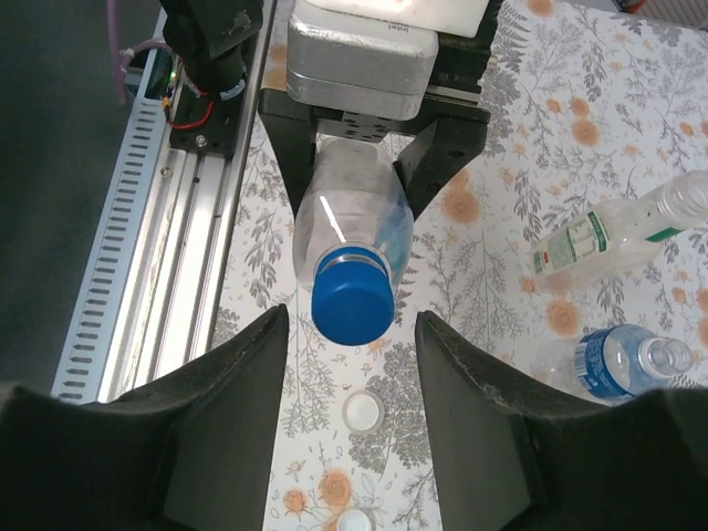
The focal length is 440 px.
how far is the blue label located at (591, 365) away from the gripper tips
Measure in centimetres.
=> 31.8 centimetres.
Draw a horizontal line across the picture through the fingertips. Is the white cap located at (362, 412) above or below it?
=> The white cap located at (362, 412) appears below the fingertips in the picture.
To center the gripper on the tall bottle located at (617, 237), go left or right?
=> Right for the tall bottle located at (617, 237).
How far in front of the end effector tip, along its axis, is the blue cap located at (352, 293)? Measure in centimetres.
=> Approx. 0.7 centimetres.
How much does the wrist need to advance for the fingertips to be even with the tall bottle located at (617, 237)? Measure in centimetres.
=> Estimated 18.3 centimetres.
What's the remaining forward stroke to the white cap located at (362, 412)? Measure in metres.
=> The white cap located at (362, 412) is 0.084 metres ahead.
